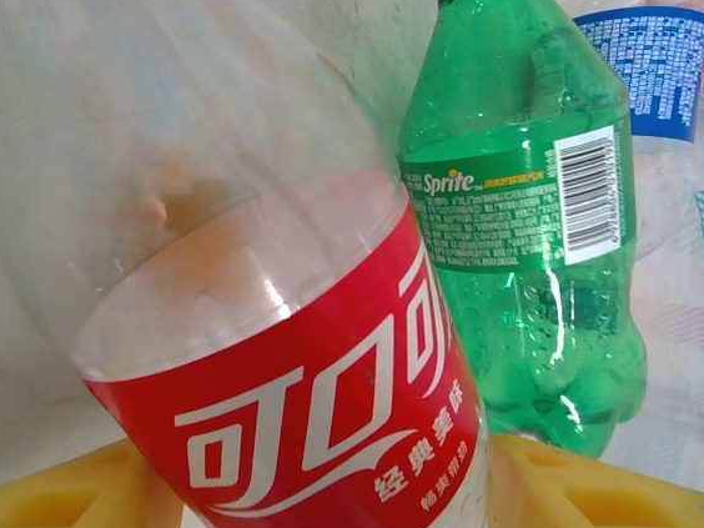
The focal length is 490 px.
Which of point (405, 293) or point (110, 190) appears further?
point (110, 190)

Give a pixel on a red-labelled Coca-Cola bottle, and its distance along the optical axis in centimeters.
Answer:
(310, 413), 6.3 centimeters

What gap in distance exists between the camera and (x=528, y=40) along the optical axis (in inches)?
4.66

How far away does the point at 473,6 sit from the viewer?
122 mm

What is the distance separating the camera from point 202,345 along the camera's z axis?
0.059m

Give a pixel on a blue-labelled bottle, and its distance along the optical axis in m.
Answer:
(653, 76), 0.167 m

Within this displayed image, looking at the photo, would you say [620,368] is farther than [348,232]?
Yes

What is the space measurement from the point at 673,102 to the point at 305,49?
4.93 inches

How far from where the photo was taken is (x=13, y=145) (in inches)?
3.44

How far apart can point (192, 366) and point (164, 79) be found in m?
0.072

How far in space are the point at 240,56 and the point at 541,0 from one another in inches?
2.88

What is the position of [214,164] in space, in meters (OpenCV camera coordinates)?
(-0.031, -0.022, 0.107)

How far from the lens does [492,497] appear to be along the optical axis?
0.283 ft

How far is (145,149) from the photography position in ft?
0.335

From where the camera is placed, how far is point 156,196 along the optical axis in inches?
4.06

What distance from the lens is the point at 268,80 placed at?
4.67 inches

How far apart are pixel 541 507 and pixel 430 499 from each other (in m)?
0.016

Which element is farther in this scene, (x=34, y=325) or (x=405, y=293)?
(x=34, y=325)

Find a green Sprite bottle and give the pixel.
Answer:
(523, 226)

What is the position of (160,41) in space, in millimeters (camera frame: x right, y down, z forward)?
(-41, -48, 104)
